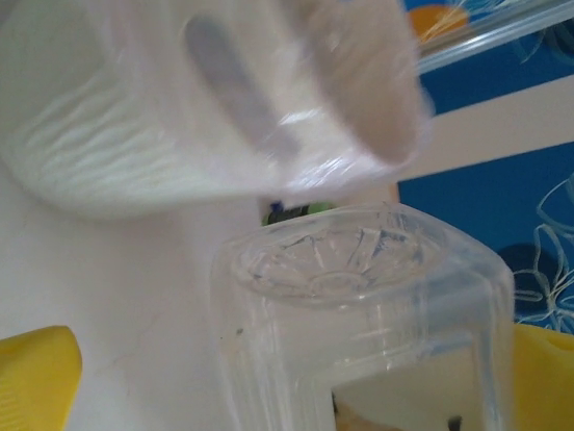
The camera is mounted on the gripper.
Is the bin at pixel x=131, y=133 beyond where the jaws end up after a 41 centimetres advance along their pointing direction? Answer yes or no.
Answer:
No.
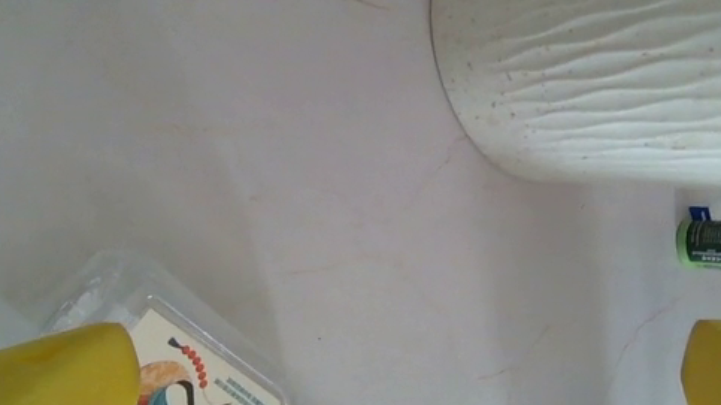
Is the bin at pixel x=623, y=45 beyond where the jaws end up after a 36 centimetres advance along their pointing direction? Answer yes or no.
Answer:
No.
